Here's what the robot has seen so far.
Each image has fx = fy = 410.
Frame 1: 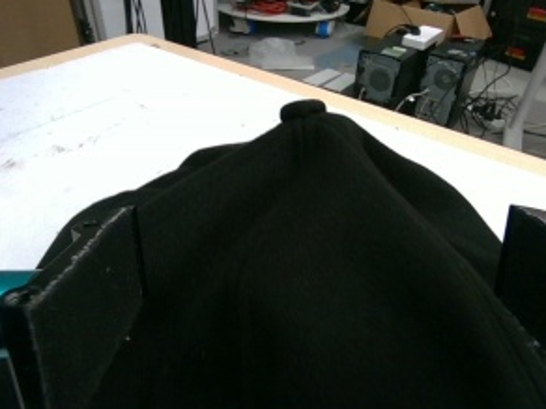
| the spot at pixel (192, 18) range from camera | 131 cm |
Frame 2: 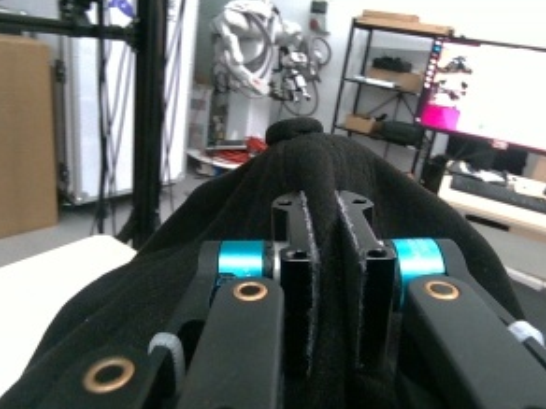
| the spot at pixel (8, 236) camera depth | 184 cm |
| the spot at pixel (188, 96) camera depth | 238 cm |
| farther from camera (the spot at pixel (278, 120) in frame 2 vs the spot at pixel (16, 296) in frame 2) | The spot at pixel (278, 120) in frame 2 |
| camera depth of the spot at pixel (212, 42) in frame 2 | 280 cm |
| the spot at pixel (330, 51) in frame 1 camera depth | 247 cm |
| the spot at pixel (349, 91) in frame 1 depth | 168 cm |
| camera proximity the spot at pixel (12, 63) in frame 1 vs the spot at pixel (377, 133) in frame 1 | The spot at pixel (377, 133) in frame 1 |
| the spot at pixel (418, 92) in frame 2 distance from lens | 297 cm |
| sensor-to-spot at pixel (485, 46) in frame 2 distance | 150 cm |
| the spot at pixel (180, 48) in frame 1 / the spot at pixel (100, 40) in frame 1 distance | 138 cm |
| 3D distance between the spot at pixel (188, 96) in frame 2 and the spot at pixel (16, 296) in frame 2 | 193 cm |
